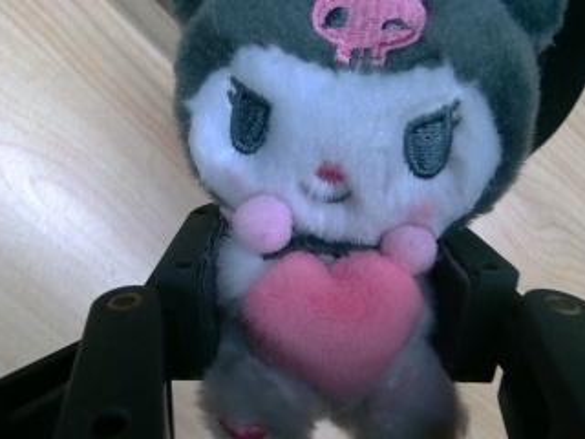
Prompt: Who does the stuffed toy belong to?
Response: I can't tell from the photo who owns the toy.

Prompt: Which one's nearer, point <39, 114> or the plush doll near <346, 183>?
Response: The plush doll near <346, 183> is the nearer one.

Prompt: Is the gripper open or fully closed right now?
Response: Partly open, around the toy.

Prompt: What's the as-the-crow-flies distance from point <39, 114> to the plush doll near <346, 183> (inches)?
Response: Around 6 inches, point to point.

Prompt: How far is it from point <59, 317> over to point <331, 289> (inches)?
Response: approx 6 inches

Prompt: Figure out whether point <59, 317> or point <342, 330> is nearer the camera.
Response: The closer one is point <342, 330>.

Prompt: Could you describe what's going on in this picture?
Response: A plush character with a dark hood, a white face and a pink skull on its forehead sits between two black gripper fingers. It has a fuzzy pink heart on its front. Behind it is a light surface with a wood-grain look.

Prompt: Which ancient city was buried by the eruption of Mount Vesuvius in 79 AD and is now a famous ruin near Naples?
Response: That city was Pompeii.

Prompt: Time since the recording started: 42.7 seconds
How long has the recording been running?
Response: The recording has been running for 42.7 seconds.

